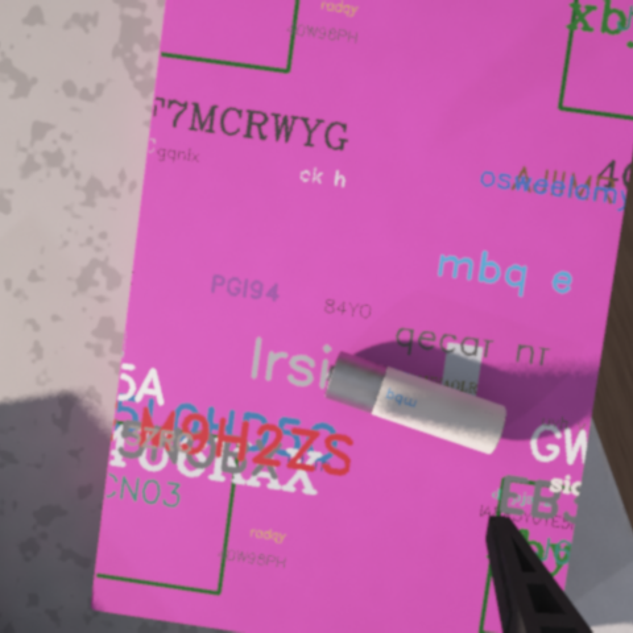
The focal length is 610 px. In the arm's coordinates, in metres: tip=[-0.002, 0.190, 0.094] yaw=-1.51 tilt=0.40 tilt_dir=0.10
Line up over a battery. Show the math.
Battery: at (416, 402)
Spot straight below the gripper: (284, 447)
Offset right in the picture ≈ 0.038 m
Offset up in the picture ≈ 0.018 m
Picture right, in the arm's axes = (cos(yaw), sin(yaw)) = (cos(-1.51), sin(-1.51)) = (0.061, -0.998)
Picture up, in the arm's axes = (-sin(yaw), cos(yaw)) = (0.998, 0.061)
Move = offset right × picture right + offset up × picture up = 0.038 × (0.061, -0.998) + 0.018 × (0.998, 0.061) = (0.020, -0.037) m
Target = tip + move = (-0.002, 0.190) + (0.020, -0.037) = (0.018, 0.153) m
Distance to move = √(0.020² + (-0.037)²) = 0.042 m
Lined up already (within 0.02 m)? 0.042 ≥ 0.02, so no
